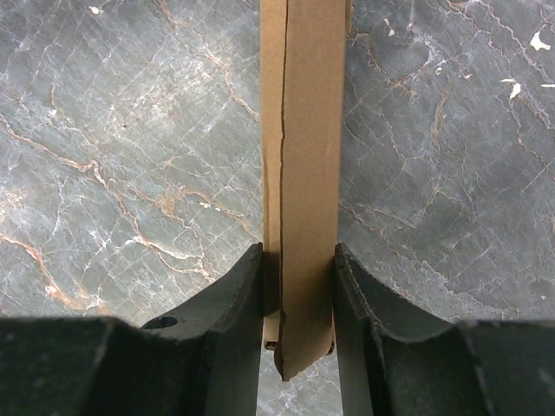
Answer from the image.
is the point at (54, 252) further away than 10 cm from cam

yes

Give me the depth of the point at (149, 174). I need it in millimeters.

214

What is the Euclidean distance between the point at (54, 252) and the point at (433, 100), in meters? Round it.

0.23

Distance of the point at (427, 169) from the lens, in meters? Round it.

0.20

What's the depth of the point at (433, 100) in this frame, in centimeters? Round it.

19

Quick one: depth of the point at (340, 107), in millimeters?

116

